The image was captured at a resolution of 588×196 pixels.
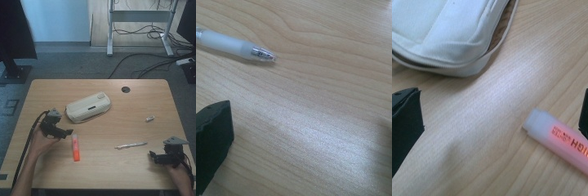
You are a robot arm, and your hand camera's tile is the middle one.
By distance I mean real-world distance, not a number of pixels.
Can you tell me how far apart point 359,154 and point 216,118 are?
75 mm

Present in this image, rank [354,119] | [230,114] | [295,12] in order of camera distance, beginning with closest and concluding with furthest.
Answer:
[230,114], [354,119], [295,12]

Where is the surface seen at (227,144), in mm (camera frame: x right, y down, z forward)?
(-32, 23, 86)

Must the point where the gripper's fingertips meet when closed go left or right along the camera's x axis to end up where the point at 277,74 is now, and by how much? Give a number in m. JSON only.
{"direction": "left", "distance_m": 0.022}

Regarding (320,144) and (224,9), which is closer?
(320,144)

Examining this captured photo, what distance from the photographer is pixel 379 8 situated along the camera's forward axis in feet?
0.482

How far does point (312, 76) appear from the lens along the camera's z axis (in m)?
0.119

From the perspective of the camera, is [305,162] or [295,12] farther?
[295,12]

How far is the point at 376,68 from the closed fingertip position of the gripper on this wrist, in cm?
5.3

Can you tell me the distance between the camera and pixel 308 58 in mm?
125

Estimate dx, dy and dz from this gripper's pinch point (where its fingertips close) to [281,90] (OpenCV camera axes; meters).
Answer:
(-0.019, -0.011, 0.002)

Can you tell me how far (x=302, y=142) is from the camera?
100 mm

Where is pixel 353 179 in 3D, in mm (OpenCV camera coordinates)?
(31, 42, 91)

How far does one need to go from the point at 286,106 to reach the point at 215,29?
8.8cm

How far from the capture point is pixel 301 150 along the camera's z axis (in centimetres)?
9.8

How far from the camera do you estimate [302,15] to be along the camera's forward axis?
14.6 cm

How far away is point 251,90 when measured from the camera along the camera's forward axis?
0.115m

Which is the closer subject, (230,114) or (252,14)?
(230,114)

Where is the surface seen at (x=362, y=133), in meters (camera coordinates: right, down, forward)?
(0.039, 0.020, 0.101)

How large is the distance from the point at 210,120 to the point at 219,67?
66 millimetres

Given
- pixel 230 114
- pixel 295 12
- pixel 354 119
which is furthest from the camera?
pixel 295 12

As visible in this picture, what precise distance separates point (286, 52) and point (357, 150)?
0.080 m

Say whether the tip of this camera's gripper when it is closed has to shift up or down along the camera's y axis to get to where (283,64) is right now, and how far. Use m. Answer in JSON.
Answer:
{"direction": "up", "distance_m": 0.029}

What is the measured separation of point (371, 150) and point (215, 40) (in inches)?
4.79

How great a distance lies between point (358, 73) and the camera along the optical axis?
4.68 inches

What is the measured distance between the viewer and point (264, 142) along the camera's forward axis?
3.92 inches

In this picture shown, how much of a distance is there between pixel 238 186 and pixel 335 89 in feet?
0.256
